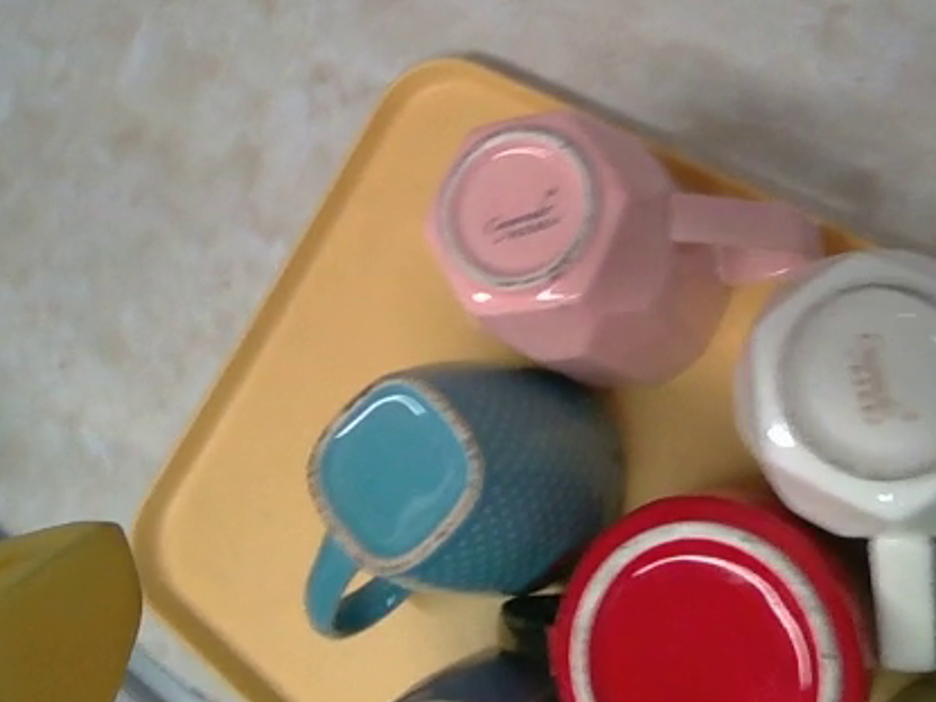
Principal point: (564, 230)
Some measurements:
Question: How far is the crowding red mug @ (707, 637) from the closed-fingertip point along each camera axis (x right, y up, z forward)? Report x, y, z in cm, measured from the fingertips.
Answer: (3.6, -7.0, 13.5)

